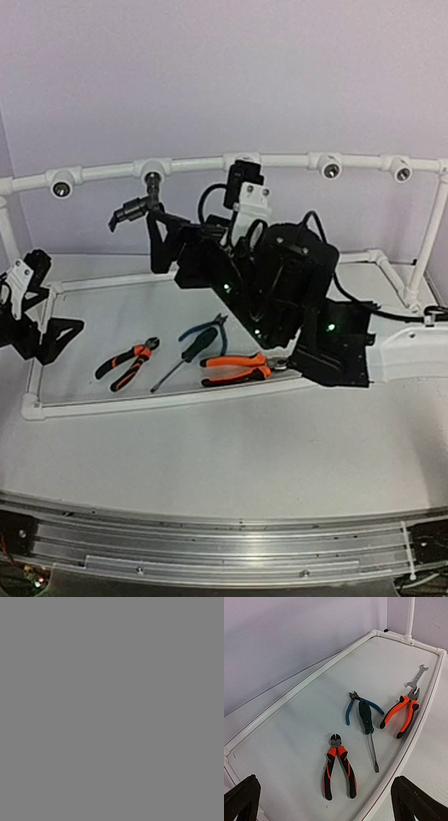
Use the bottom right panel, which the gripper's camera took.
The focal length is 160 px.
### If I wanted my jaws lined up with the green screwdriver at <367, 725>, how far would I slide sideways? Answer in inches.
3.9in right.

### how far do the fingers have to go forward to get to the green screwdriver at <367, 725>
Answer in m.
Approx. 0.261m.

